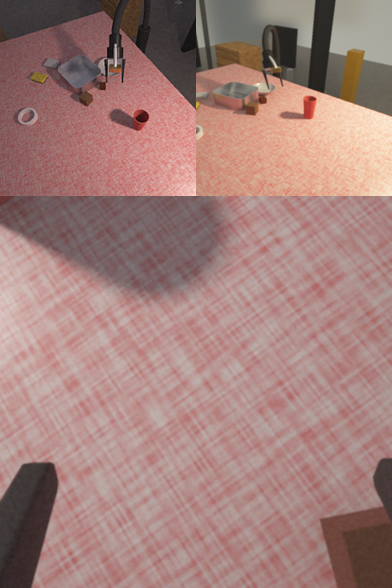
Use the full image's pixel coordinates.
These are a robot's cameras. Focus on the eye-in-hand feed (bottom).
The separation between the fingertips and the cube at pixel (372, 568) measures 102 mm.
